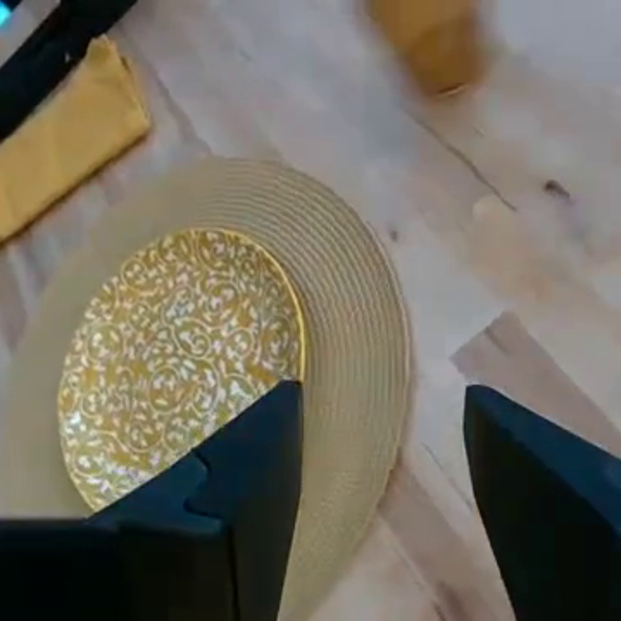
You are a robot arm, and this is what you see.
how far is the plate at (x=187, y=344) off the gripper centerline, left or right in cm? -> left: 12.2 cm
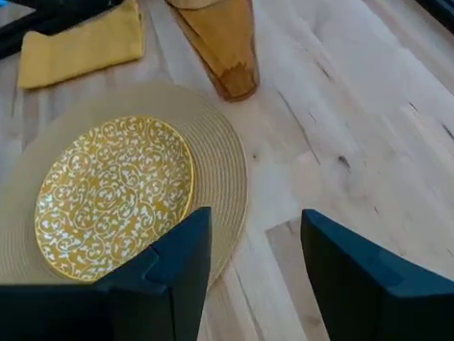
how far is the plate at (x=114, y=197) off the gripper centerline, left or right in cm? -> left: 15.9 cm
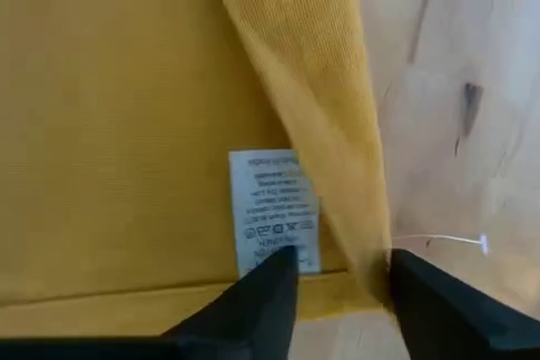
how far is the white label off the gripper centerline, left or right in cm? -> left: 2.0 cm
